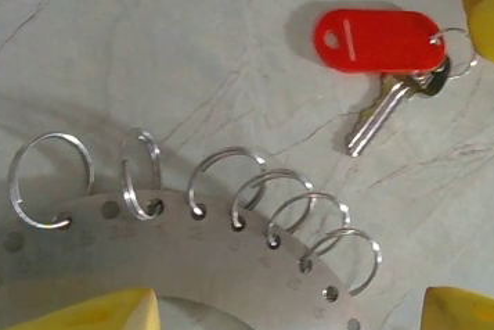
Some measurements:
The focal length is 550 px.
Is the tag seen at (378, 38)'s pixel column index in the image lower than the disc seen at (223, 244)'s? Answer: no
Tap the tag seen at (378, 38) on its right side, camera view. Does the tag seen at (378, 38) end up farther or closer, relative to the disc seen at (223, 244)? Answer: closer
Sweeping a ruler's edge bottom-to-top across the picture, which object does it meet first, the tag seen at (378, 38) or the disc seen at (223, 244)? Answer: the disc
Which is nearer to bumping into the top border of the picture: the tag seen at (378, 38) or the disc seen at (223, 244)? Answer: the tag
